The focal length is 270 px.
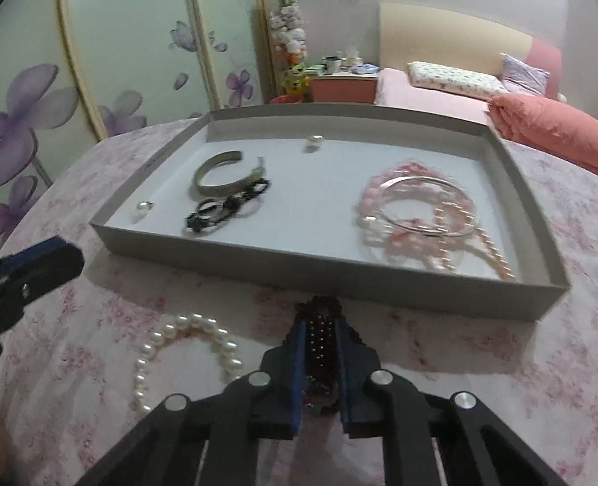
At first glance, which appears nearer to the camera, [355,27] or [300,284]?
[300,284]

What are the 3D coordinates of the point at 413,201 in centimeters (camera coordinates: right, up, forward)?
(8.4, 3.2, 18.7)

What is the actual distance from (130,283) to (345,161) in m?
0.202

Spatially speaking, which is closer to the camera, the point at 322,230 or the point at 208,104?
the point at 322,230

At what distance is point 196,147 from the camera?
29.2cm

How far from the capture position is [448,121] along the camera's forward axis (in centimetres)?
22.8

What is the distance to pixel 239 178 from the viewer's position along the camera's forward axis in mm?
235

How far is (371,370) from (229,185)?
0.176 m

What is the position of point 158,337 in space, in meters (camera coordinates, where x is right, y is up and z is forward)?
(-0.081, -0.052, 0.133)

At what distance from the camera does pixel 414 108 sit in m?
1.097

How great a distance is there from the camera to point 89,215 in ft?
0.818

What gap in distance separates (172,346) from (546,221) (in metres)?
0.236

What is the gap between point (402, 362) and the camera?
11.3 cm

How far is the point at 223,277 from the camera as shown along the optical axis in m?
0.161

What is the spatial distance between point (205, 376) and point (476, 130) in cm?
30.9

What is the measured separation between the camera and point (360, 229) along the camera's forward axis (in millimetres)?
174

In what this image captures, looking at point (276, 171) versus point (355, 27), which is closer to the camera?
point (276, 171)

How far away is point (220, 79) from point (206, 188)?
5.080 ft

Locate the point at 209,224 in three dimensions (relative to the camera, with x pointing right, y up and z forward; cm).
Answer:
(-6.4, 1.4, 18.8)

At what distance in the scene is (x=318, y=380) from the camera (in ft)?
0.346

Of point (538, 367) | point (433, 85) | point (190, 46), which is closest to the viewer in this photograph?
point (538, 367)

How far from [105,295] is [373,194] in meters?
0.210

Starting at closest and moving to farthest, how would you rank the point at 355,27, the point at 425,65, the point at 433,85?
the point at 433,85 < the point at 425,65 < the point at 355,27
